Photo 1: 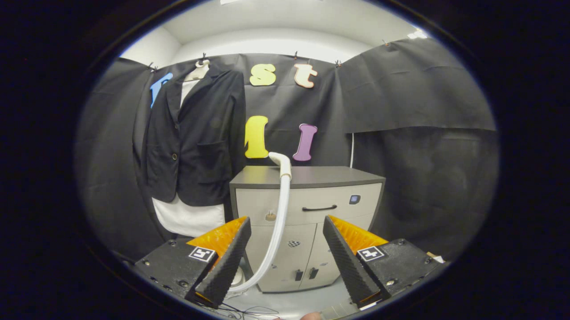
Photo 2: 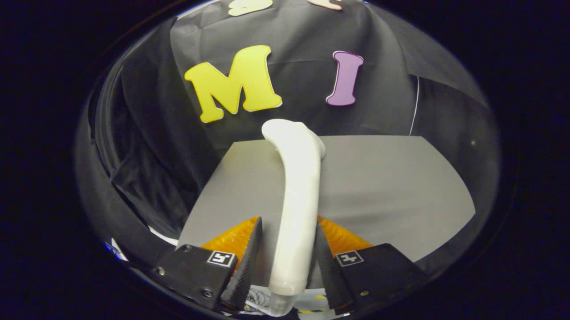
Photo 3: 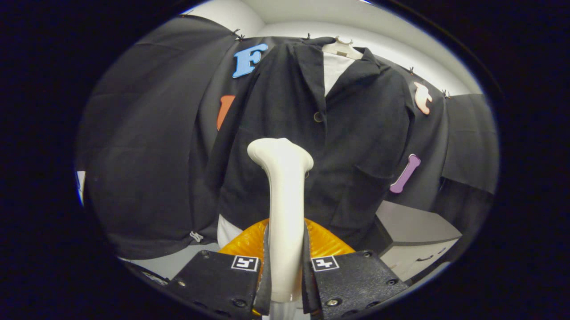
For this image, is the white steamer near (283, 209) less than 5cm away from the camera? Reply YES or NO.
NO

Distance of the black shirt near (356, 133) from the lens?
~24.7cm

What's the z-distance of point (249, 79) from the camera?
~27.4cm

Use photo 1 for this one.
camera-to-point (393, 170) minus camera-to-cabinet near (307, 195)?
~25.0cm

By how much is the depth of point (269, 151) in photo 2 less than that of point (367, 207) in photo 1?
17.4cm

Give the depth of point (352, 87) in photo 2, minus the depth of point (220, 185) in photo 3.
19.9cm

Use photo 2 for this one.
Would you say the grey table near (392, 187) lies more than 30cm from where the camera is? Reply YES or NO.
NO

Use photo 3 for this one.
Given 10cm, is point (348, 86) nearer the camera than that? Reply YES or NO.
NO

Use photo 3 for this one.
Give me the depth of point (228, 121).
~28.0cm

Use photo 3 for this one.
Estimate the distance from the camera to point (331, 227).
~25.4cm

